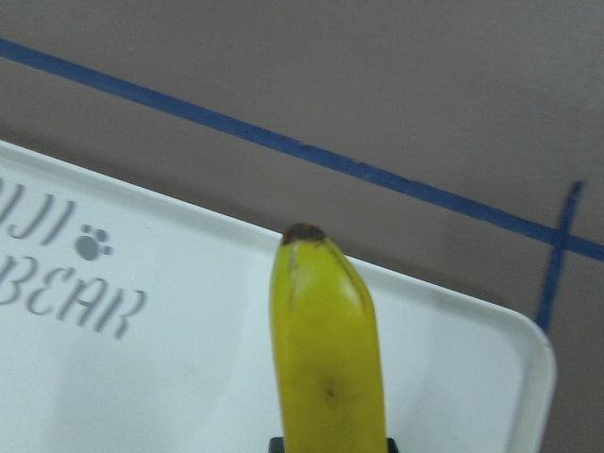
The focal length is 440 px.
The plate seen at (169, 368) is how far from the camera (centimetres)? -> 24.4
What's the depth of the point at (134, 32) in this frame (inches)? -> 9.9
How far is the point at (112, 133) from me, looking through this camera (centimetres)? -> 24.9
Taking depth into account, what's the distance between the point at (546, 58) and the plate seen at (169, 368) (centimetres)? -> 29.3
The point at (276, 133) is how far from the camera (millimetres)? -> 257
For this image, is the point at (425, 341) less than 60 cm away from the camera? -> Yes.
